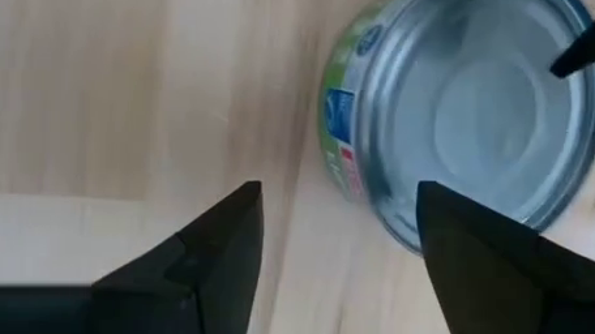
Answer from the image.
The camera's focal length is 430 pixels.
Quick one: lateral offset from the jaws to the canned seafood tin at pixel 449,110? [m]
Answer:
0.030 to the right
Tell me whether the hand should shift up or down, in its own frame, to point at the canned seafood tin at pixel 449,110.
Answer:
up
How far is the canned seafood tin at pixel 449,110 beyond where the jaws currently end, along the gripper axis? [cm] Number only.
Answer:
1.5
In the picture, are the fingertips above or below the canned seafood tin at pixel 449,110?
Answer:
below
